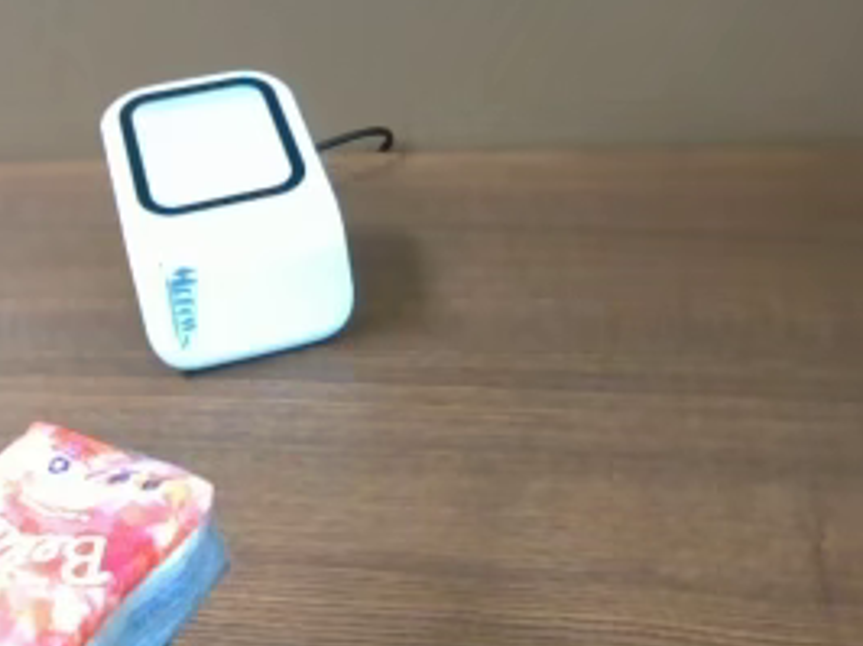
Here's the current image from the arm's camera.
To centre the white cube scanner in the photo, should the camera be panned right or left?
left
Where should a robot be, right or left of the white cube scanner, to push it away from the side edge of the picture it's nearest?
left
